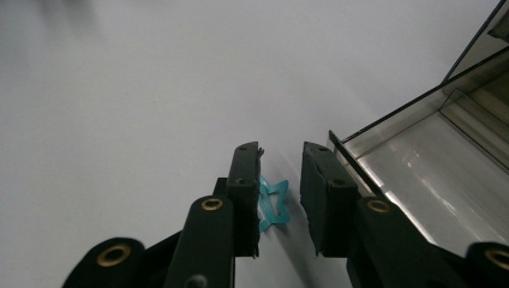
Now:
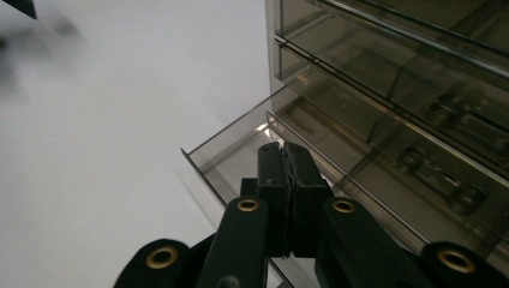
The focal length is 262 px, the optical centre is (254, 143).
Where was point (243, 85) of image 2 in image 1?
[385, 45]
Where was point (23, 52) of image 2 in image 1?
out of view
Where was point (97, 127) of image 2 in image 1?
[178, 79]
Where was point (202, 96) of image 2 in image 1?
[323, 54]
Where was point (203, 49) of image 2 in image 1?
out of view
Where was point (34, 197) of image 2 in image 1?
[97, 162]
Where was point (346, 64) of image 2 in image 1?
out of view
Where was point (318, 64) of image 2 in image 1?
out of view
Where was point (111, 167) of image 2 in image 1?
[196, 137]
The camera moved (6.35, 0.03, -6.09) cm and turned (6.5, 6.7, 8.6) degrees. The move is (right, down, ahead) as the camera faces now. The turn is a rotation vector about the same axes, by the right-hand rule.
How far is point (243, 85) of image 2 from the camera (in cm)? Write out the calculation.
In image 1: (385, 45)
Lens distortion: small
With the camera's turn undone = (385, 45) rotated by (-6.5, -6.7, -8.6) degrees = (332, 67)
Disparity in x = 332 - 243 = 89 px
Pixels from centre = 332 - 254 = 78 px
Depth = (focal length * move right - pixels from centre * move ahead) / disparity = (262 * 6.35 - 78 * (-6.09)) / 89 = (1663.7 - (-475.02)) / 89 = 2138.72 / 89 = 24.0 cm
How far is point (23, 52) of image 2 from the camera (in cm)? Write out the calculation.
In image 1: out of view, so can't triangulate
Depth ≈ 31.7 cm
